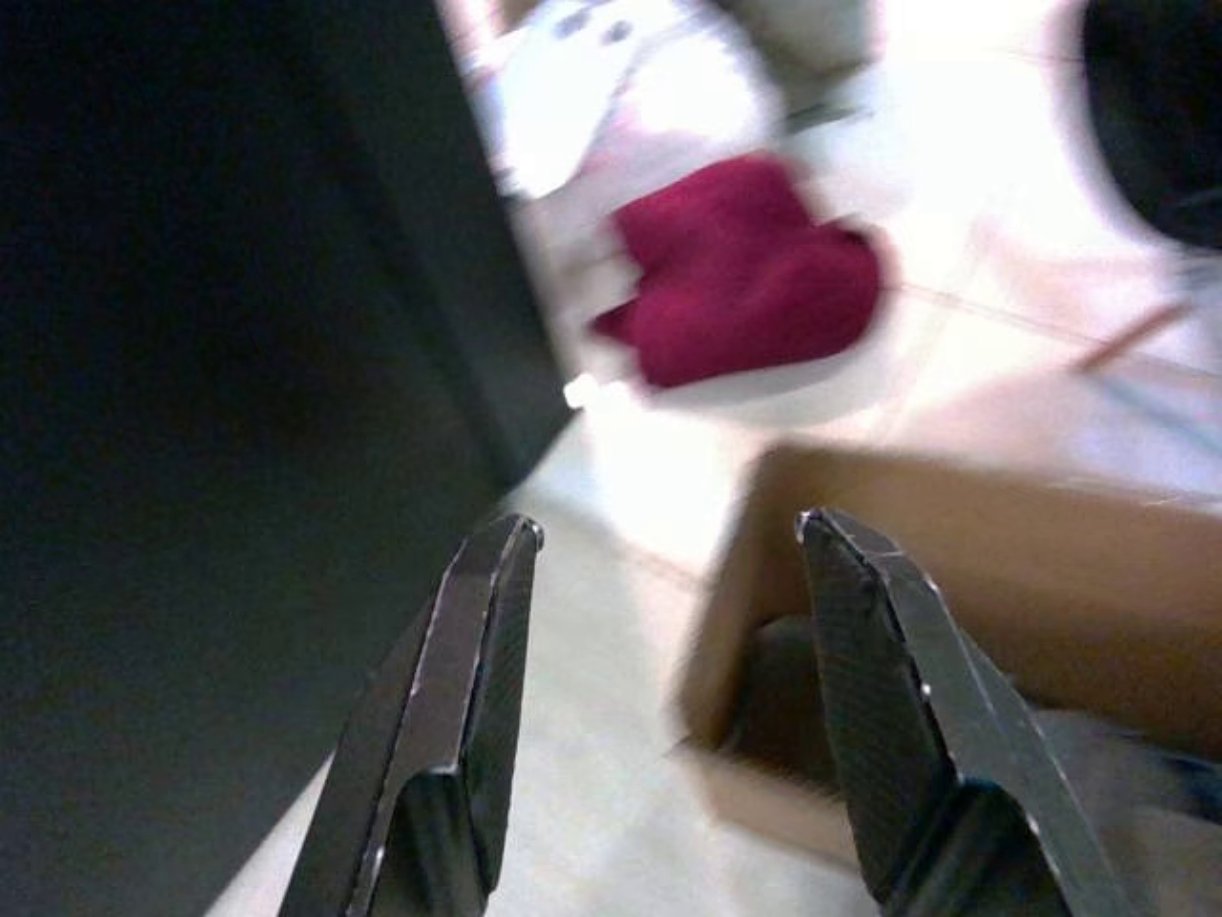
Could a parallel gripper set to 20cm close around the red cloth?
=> no
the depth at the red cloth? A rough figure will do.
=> 89cm
